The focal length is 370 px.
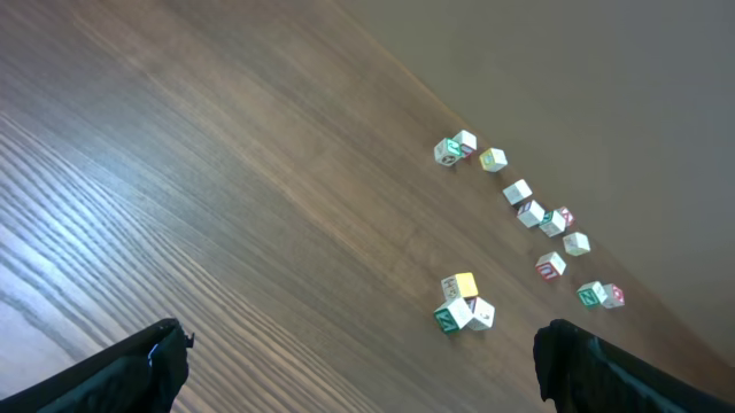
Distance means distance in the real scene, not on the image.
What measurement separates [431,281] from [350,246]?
12.0 cm

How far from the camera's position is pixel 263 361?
346mm

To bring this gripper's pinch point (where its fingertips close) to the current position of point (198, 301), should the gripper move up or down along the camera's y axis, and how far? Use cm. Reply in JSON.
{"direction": "down", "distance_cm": 5.2}

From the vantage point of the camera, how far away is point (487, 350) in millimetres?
480

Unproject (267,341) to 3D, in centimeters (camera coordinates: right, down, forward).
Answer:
(-9.6, 12.8, 35.4)

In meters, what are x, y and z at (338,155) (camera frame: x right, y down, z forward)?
(-0.040, -0.070, 0.501)

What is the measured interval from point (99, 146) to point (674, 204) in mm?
822

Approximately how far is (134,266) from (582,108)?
64.5 centimetres

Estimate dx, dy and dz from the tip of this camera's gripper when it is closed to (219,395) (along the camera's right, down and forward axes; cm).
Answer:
(-12.6, 12.7, 22.1)

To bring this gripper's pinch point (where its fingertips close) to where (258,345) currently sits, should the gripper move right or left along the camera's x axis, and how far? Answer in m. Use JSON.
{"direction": "left", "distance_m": 0.101}

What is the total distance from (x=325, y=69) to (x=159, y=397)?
545mm

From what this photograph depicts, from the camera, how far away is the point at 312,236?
1.404 feet

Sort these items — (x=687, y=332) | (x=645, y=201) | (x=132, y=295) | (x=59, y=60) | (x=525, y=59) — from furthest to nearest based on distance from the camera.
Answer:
(x=687, y=332), (x=645, y=201), (x=525, y=59), (x=59, y=60), (x=132, y=295)

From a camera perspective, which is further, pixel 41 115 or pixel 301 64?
pixel 301 64

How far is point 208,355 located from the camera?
32.6 centimetres

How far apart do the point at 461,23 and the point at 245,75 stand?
1.144ft

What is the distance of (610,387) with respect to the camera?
7.1 cm

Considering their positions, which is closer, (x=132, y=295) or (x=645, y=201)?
(x=132, y=295)

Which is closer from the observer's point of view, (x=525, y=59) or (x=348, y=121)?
(x=348, y=121)

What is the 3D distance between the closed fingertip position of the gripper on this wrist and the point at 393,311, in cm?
35.5

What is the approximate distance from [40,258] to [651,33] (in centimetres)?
72.7

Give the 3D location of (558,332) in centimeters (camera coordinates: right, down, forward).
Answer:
(4.7, 3.1, 9.1)

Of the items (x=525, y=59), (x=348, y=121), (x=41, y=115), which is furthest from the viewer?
(x=525, y=59)

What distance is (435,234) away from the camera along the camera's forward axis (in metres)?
0.53

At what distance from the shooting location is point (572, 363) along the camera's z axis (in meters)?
0.08

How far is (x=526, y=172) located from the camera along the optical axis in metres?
0.71

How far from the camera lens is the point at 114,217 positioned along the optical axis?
336 millimetres
